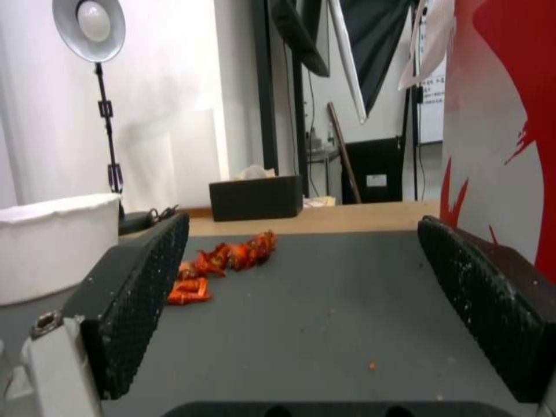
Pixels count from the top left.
Query: How much greater is the camera distance to the point at (159, 52) than to the point at (380, 265) in cm? Digits only.
Result: 46.5
Query: Can you measure the point at (347, 187) to the point at (392, 376) in cm? Digits only.
Result: 267.2
Query: Tell which is farther away: the point at (232, 390) or the point at (138, 51).
Result: point at (138, 51)
